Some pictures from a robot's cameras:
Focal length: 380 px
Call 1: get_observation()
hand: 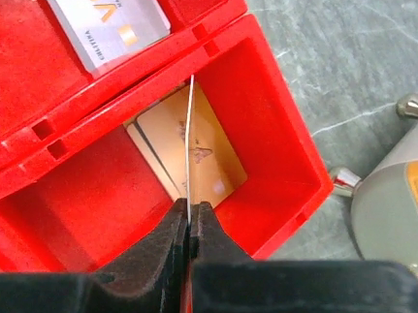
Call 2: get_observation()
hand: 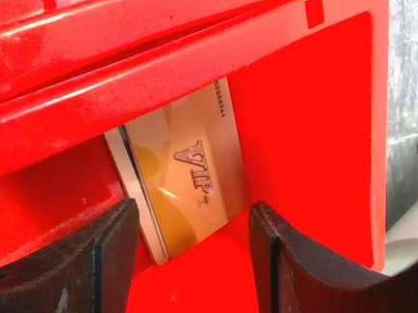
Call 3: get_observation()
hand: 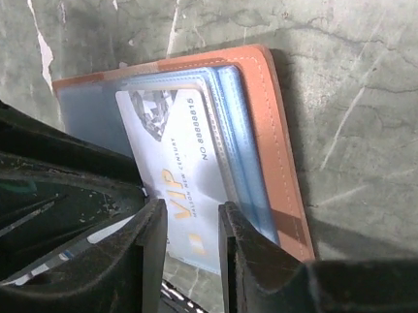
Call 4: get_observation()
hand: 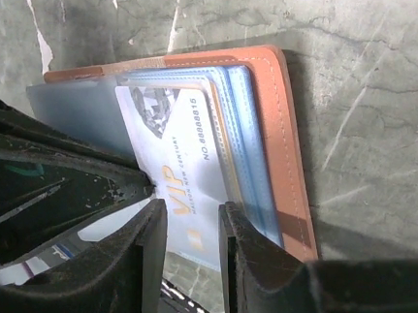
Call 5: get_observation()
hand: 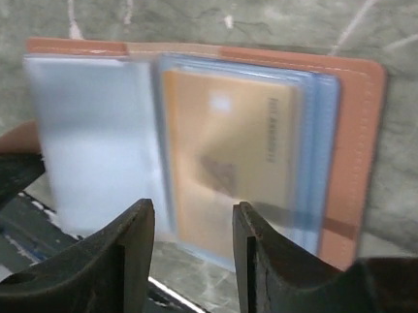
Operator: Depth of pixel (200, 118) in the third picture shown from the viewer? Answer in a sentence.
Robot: It's about 14.0 cm away.
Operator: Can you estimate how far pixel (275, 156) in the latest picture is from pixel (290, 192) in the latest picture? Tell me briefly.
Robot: About 1.6 cm.
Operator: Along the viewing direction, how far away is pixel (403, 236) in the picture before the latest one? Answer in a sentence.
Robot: I'd say 11.6 cm.
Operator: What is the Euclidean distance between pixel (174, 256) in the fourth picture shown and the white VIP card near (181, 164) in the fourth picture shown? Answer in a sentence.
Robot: That's roughly 8.1 cm.
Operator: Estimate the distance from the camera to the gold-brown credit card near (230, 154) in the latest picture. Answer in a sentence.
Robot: That's 15.2 cm.
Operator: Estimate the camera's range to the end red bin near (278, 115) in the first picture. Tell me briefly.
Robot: Roughly 22.5 cm.
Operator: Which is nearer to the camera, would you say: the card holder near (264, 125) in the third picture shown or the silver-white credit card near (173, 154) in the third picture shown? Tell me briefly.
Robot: Closer: the card holder
